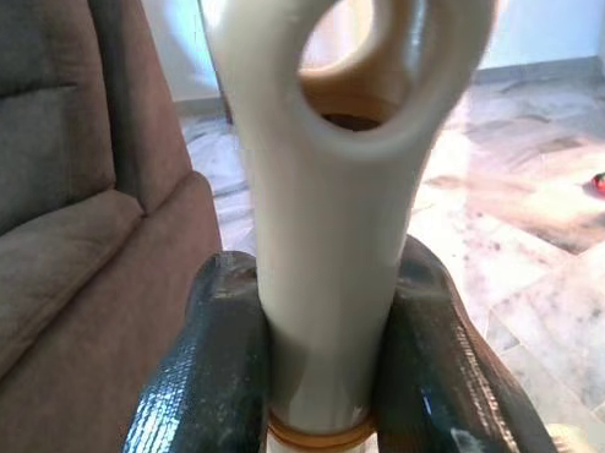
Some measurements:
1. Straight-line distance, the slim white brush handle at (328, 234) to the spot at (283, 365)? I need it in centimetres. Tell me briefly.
The distance is about 2.8cm.
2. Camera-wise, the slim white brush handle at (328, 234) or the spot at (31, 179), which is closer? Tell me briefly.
The slim white brush handle at (328, 234) is nearer.
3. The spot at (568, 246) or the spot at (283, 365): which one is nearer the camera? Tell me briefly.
Should be the spot at (283, 365).
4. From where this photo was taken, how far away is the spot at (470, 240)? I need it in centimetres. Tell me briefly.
About 144.4cm from the camera.
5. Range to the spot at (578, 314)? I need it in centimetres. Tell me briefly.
About 114.0cm.
